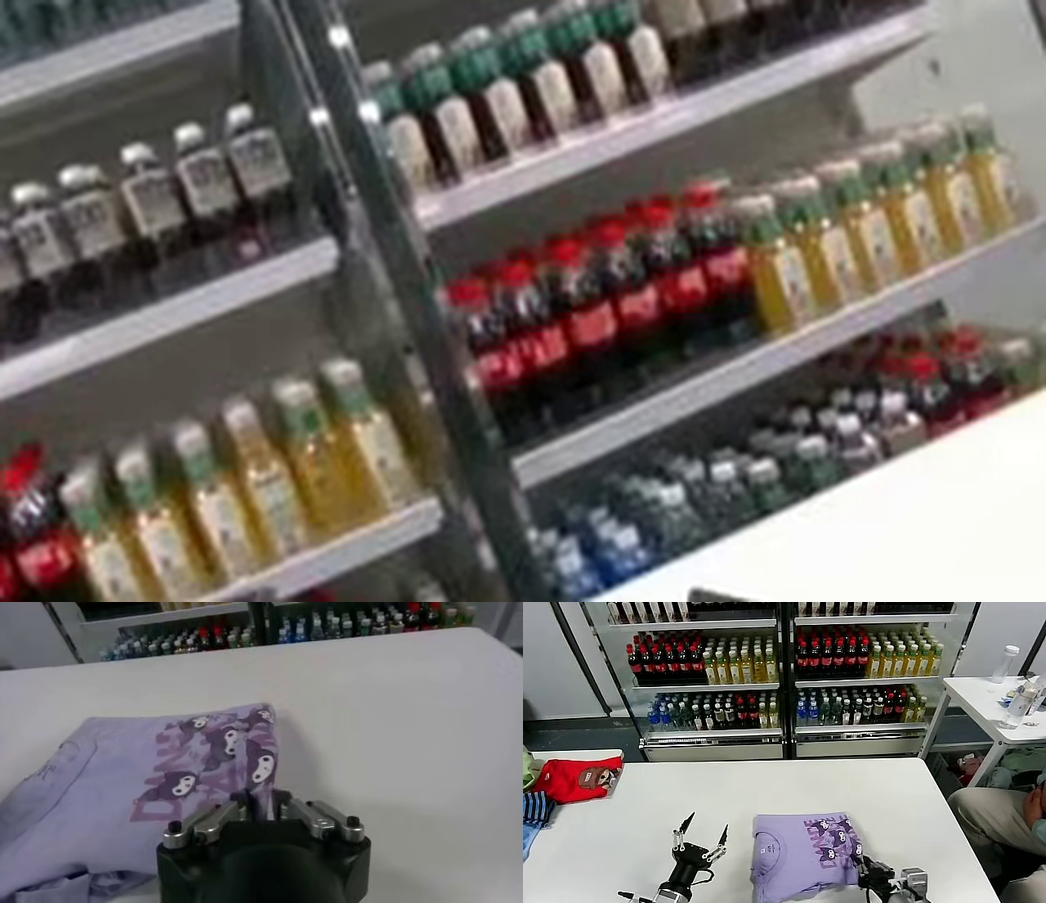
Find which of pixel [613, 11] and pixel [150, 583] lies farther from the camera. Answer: It's pixel [613, 11].
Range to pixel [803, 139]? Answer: It's 6.5 ft away.
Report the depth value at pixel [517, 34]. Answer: Around 4.9 ft.
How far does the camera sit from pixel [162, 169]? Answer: Pixel [162, 169] sits about 4.4 ft away.
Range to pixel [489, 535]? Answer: 4.3 ft, roughly.
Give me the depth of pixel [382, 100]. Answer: It's roughly 4.7 ft from the lens.
